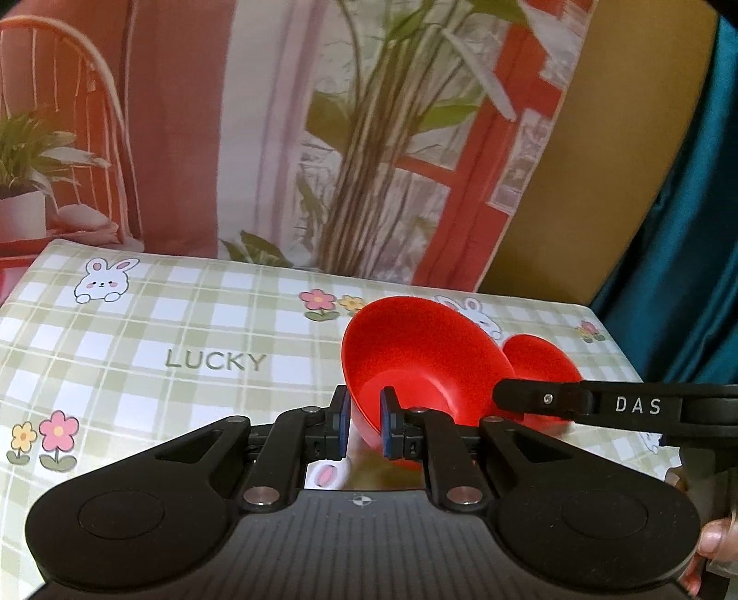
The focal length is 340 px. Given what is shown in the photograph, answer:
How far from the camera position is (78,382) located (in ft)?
0.684

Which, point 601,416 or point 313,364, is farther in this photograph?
point 313,364

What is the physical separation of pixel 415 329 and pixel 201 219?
30.4 cm

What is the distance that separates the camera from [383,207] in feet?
1.326

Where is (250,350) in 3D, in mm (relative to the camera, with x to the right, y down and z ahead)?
(-101, 37, 296)

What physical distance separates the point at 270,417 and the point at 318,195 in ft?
0.815

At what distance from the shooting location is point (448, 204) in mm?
403

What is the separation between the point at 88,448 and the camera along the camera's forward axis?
0.576 ft

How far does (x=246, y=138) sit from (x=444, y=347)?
11.06 inches

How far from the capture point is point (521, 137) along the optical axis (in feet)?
1.131

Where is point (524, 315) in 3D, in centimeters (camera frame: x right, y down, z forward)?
(22.9, 1.1, 46.0)

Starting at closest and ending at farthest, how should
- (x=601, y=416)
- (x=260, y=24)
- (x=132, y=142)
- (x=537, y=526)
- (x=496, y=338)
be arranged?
1. (x=537, y=526)
2. (x=601, y=416)
3. (x=260, y=24)
4. (x=132, y=142)
5. (x=496, y=338)

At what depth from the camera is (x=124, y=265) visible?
1.077 feet

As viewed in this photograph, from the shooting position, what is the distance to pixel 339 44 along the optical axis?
0.255 m

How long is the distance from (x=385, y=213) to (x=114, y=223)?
35.0 centimetres

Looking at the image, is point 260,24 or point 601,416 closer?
point 601,416

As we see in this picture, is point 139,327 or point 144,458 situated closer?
point 144,458

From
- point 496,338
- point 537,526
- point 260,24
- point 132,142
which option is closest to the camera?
point 537,526

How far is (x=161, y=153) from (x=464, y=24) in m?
0.343

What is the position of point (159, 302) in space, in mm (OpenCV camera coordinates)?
(-204, -6, 304)

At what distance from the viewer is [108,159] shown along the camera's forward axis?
0.278m

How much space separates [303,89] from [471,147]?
0.644 ft

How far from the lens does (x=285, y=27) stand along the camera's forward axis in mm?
232
